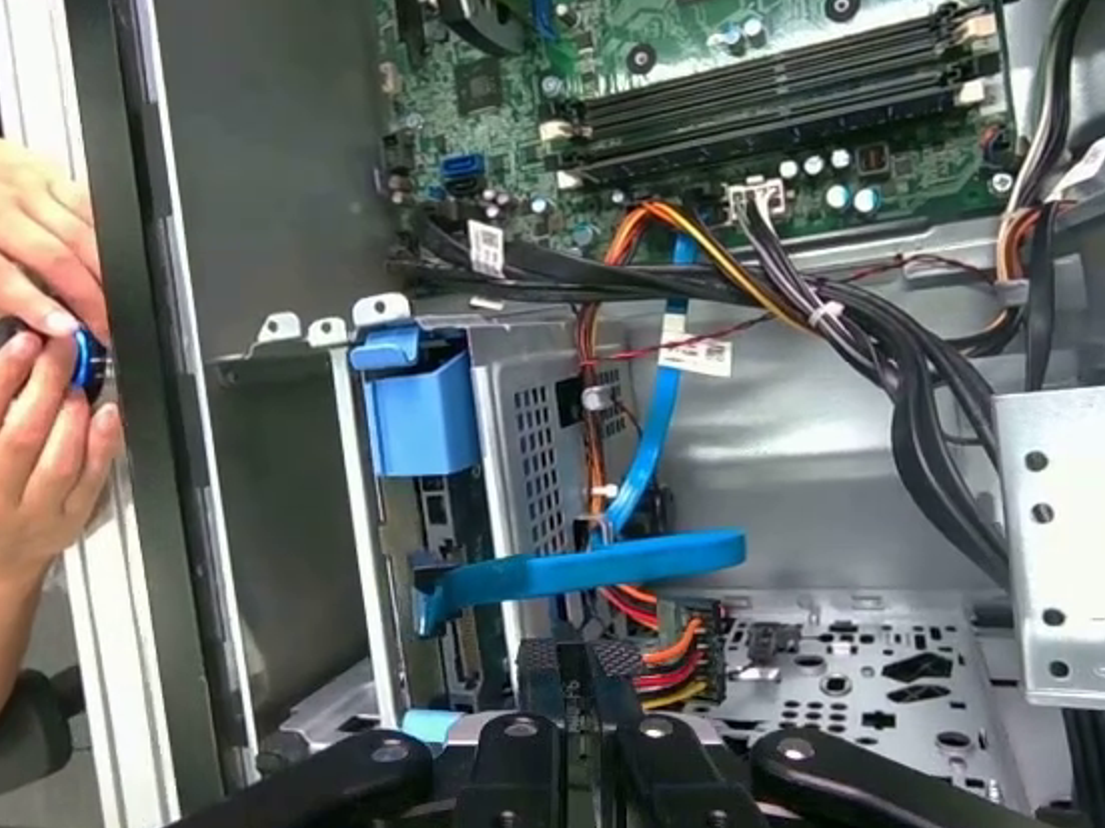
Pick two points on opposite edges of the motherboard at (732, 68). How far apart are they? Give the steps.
Physical size: about 24.3 cm
Edges: (381, 68), (999, 68)
Size in pixels = 999 - 381 = 618 px
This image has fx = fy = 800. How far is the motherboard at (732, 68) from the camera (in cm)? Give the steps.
Distance from the camera = focal length * physical size / size in pixels = 800 * 24.3 / 618 = 31.5 cm
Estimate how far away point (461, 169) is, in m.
0.345
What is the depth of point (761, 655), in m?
0.281
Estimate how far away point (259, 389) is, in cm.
26.8
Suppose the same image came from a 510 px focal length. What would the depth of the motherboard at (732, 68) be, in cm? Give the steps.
Distance from the camera = focal length * physical size / size in pixels = 510 * 24.3 / 618 = 20.1 cm
